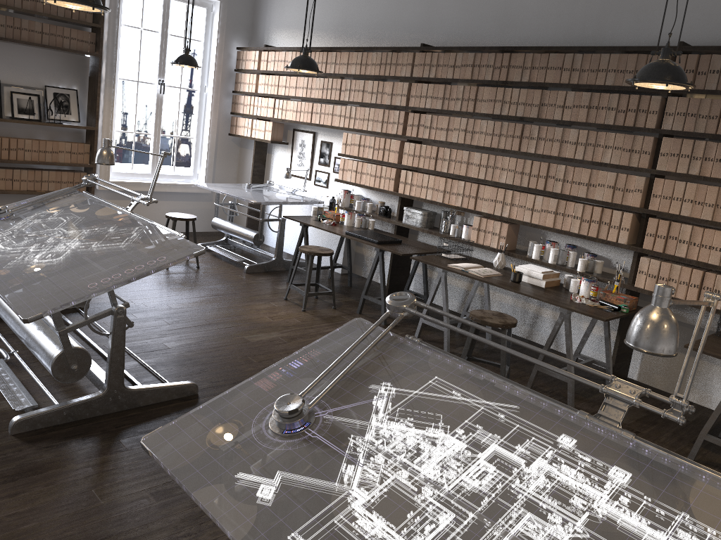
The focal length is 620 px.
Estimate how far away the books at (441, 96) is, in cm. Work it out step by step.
Endpoints: (442, 84), (438, 109)
Physical span ≈ 22.6 cm
Span in pixels = sqrt((442 - 438)^2 + (109 - 84)^2) = 25 px
Distance from the camera = focal length * physical span / span in pixels = 620 * 22.6 / 25 = 560.5 cm
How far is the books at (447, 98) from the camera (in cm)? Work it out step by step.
Endpoints: (448, 84), (444, 109)
Physical span ≈ 22.8 cm
Span in pixels = sqrt((448 - 444)^2 + (109 - 84)^2) = 25 px
Distance from the camera = focal length * physical span / span in pixels = 620 * 22.8 / 25 = 565.4 cm
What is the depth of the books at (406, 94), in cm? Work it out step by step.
Endpoints: (407, 82), (403, 106)
Physical span ≈ 22.9 cm
Span in pixels = sqrt((407 - 403)^2 + (106 - 82)^2) = 24 px
Distance from the camera = focal length * physical span / span in pixels = 620 * 22.9 / 24 = 591.6 cm
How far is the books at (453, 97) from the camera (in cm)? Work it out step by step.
Endpoints: (454, 85), (452, 110)
Physical span ≈ 22.8 cm
Span in pixels = sqrt((454 - 452)^2 + (110 - 85)^2) = 25 px
Distance from the camera = focal length * physical span / span in pixels = 620 * 22.8 / 25 = 565.4 cm
